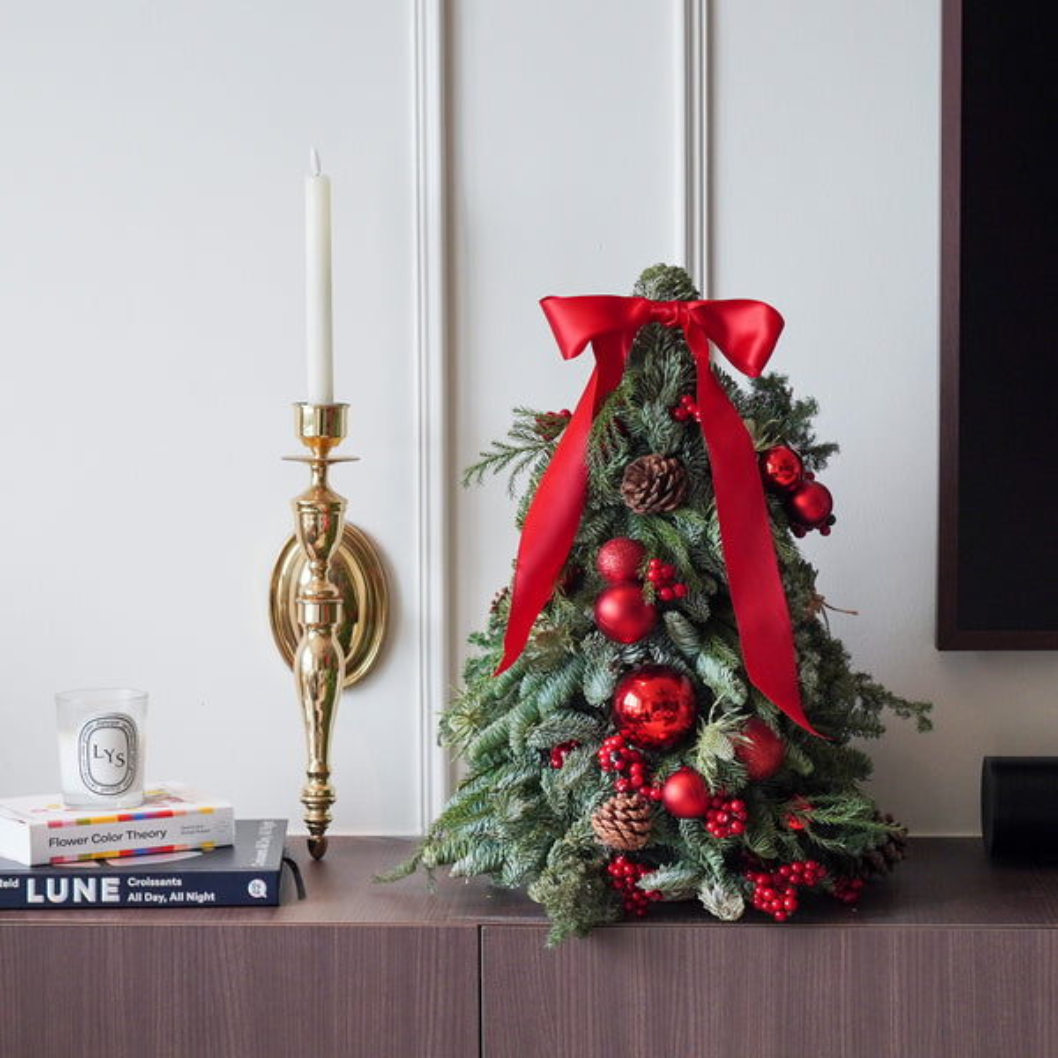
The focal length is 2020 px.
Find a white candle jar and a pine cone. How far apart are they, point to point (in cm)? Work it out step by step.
White candle jar: pixel (101, 746), depth ≈ 158.7 cm
Pine cone: pixel (653, 484), depth ≈ 150.9 cm
Offset in the image plane ≈ 47.5 cm
Depth offset = 158.7 − 150.9 = 7.8 cm
Total distance = √(offset in the image plane² + depth offset²) = √(47.5² + 7.8²) = 48.1 cm
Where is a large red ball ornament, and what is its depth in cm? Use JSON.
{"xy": [655, 707], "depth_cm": 148.2}
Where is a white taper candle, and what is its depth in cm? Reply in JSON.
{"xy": [318, 284], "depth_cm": 166.7}
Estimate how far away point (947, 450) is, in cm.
175.8
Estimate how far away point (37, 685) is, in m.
1.82
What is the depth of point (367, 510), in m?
1.81
